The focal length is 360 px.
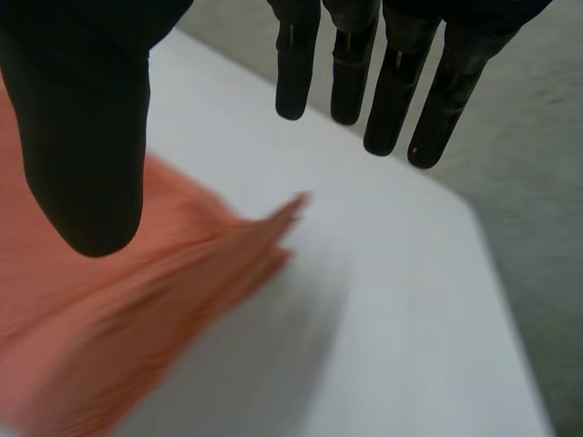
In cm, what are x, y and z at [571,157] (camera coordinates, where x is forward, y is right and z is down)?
(60.1, 47.9, -9.7)

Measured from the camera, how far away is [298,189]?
0.458 meters

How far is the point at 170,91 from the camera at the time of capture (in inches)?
19.48

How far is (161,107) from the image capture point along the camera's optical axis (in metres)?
0.457

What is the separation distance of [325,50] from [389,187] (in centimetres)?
27.6

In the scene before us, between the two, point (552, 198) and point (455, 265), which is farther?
point (552, 198)

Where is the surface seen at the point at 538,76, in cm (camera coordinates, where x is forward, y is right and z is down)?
(56.4, 39.8, -22.0)

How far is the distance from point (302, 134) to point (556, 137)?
42.4 cm

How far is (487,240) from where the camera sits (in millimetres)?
706

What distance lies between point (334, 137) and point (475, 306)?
1.159ft

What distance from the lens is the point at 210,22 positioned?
68.0cm

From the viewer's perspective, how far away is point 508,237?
690 millimetres

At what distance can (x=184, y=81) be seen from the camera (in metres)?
0.532

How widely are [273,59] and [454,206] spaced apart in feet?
1.399

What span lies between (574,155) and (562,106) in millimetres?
87

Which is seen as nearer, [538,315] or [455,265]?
[455,265]

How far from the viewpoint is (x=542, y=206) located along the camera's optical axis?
2.126 feet

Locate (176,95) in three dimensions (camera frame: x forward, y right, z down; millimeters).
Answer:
(495, -155, -167)

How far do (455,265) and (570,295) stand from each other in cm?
43.9

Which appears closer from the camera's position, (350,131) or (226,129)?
(226,129)

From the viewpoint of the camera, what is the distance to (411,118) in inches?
25.51
